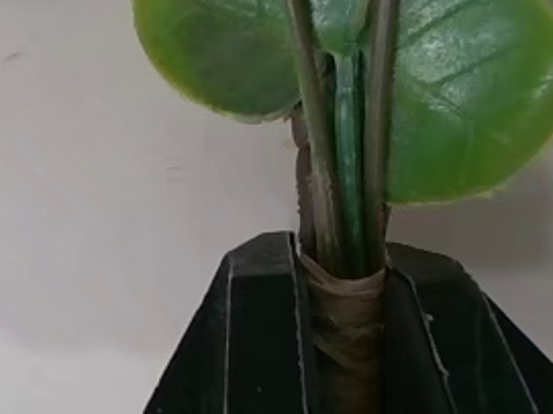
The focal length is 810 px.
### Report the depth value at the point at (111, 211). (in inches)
4.8 inches.

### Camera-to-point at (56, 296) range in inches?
4.9 inches.

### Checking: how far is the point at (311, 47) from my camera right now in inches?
3.2 inches.

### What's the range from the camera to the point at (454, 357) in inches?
2.9 inches.

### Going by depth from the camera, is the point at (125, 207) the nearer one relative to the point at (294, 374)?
No.

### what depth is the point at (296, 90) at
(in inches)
3.3 inches.

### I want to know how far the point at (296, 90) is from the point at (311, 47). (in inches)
0.2 inches.

